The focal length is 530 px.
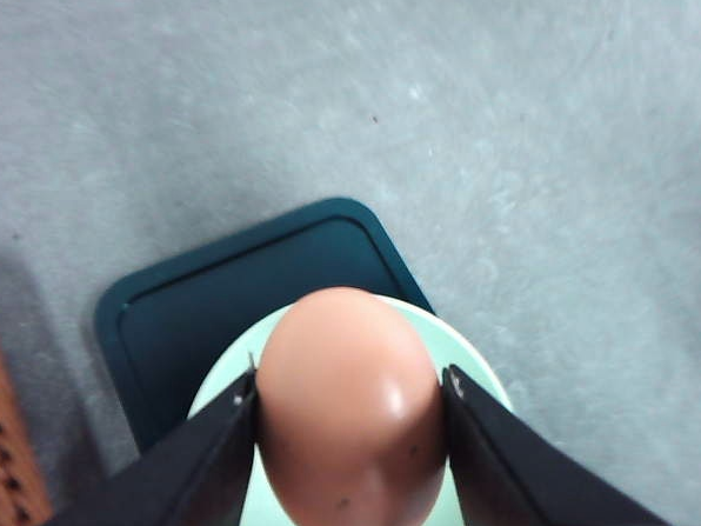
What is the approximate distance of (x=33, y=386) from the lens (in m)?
0.263

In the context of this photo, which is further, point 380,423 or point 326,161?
point 326,161

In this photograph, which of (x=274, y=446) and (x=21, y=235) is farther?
(x=21, y=235)

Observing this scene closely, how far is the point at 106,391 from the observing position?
0.266 m

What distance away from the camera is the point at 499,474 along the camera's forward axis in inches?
3.40

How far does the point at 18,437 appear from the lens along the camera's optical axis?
199 millimetres

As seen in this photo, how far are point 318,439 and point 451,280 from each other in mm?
230

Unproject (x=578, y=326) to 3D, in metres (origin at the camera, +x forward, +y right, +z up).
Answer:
(0.320, 0.136, -0.038)

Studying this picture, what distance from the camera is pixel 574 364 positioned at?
310mm

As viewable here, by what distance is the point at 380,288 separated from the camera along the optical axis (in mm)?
307

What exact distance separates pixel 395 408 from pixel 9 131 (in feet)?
1.058

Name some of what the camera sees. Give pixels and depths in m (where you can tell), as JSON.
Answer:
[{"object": "bowl", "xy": [472, 368]}, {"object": "egg", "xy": [351, 408], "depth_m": 0.100}]

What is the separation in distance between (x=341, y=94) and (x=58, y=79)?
0.181 m

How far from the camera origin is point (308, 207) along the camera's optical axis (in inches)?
12.46

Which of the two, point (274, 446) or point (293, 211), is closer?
point (274, 446)

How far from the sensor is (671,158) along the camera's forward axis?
0.389m

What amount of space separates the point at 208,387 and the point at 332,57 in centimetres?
26.1

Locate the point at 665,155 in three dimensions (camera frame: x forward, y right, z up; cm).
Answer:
(38.9, 23.0, 7.8)
